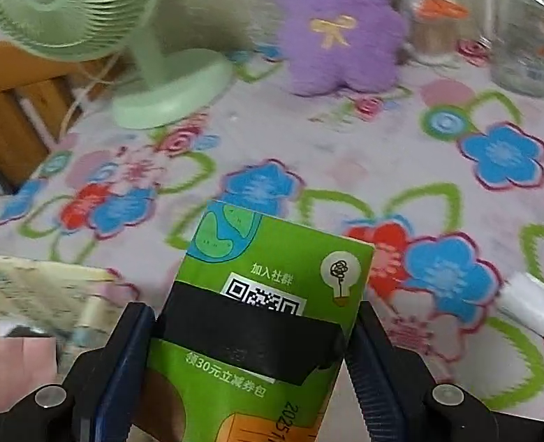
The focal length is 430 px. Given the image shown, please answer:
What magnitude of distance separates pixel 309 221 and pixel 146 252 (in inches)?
5.44

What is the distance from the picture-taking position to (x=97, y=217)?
0.399 m

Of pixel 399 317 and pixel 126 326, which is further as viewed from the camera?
pixel 399 317

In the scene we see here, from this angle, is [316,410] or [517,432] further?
[316,410]

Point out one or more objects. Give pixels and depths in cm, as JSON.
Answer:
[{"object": "green tissue pack", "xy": [262, 354], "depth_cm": 10.5}, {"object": "small toothpick holder", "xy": [437, 26], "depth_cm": 41.3}, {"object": "floral table", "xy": [531, 214], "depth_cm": 28.7}]

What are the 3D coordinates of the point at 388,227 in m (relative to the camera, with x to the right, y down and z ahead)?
(0.087, 0.006, 0.314)

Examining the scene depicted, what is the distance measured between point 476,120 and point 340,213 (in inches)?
6.81

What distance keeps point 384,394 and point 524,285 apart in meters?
0.198

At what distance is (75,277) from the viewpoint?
0.219 meters

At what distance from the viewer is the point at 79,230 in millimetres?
394

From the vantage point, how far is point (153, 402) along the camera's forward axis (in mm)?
104

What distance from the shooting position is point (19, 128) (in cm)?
80.2

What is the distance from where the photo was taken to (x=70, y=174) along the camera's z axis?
18.39 inches

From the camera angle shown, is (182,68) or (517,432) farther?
(182,68)

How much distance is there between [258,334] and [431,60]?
0.448 m

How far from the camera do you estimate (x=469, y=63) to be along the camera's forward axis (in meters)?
0.442

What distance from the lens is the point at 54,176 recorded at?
1.552 feet

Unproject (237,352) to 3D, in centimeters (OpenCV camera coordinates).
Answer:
(-0.8, 3.3, 10.5)
